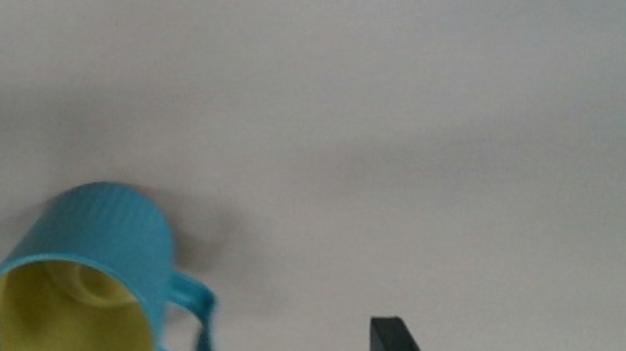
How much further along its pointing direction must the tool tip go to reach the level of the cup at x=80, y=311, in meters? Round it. It's 0.15 meters.
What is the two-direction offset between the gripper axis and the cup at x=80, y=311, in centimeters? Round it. To line the gripper up with the cup at x=80, y=311 in its own frame, it should move 6 centimeters left and 6 centimeters down.
